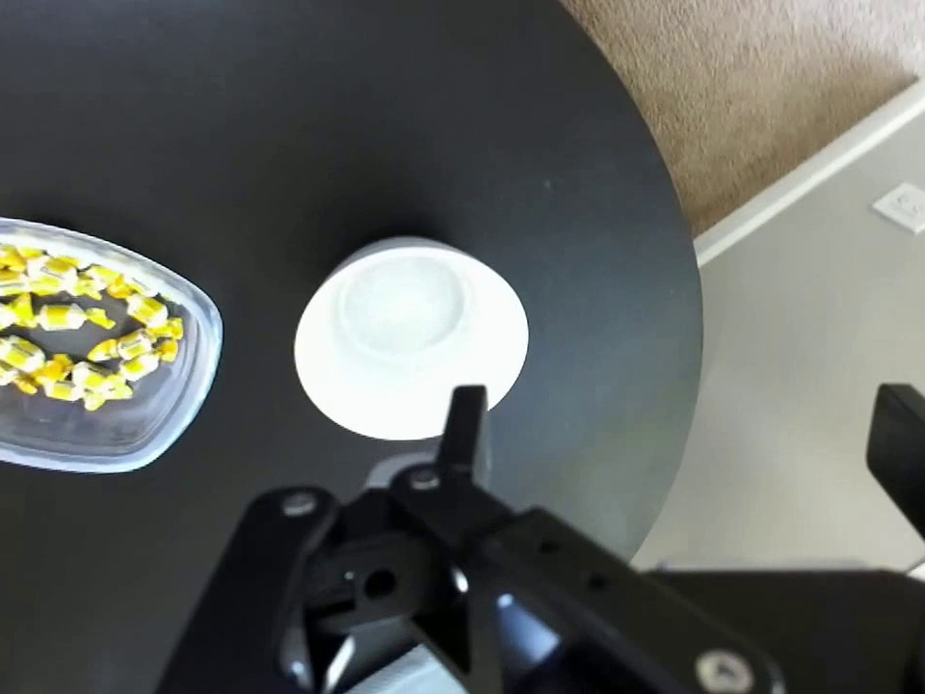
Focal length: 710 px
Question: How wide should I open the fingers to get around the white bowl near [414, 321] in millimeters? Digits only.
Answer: 161

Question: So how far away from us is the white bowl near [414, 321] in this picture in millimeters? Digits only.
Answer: 584

